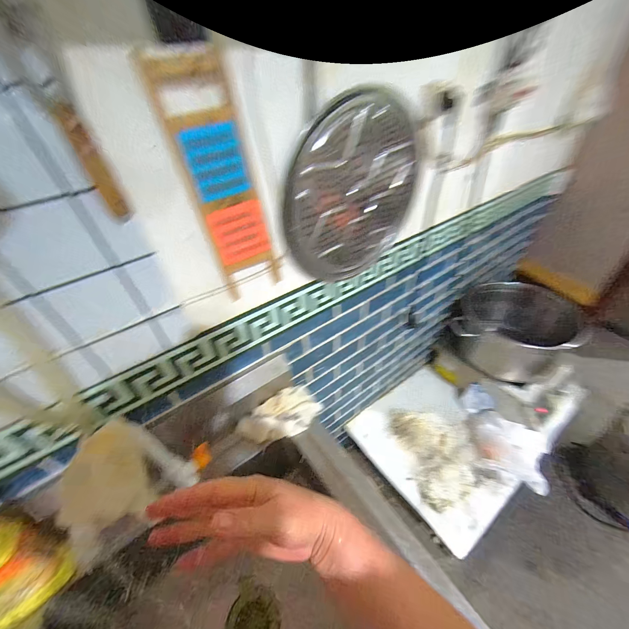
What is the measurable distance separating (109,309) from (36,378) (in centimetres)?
13.8

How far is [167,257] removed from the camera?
16.96 inches

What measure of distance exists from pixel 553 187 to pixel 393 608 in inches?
64.67

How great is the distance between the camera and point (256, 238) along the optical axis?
1.578ft

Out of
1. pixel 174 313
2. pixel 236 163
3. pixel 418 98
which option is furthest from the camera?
pixel 418 98

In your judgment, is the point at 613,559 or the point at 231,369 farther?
the point at 613,559

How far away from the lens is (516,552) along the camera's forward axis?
1035 millimetres

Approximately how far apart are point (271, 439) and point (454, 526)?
802mm

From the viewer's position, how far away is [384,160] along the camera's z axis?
565 mm

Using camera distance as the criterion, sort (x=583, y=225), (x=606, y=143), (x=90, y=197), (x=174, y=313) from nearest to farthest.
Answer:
(x=90, y=197) < (x=174, y=313) < (x=606, y=143) < (x=583, y=225)

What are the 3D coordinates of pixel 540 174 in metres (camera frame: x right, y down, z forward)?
(0.871, -0.541, 1.065)

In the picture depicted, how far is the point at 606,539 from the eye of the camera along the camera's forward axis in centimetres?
107.4

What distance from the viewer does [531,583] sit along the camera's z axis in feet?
3.213

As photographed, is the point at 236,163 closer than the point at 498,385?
Yes

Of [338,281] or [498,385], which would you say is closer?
[338,281]

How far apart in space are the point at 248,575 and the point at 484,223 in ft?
4.229

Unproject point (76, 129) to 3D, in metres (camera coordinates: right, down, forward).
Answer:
(-0.258, -0.201, 0.299)

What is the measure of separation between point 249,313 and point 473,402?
1.114 metres

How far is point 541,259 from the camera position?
1522 mm

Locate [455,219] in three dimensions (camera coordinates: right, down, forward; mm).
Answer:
(448, -302, 878)

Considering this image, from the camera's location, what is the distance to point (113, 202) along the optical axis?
0.356m

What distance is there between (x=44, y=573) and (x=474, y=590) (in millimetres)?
1393

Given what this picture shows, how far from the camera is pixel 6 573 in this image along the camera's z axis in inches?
16.18
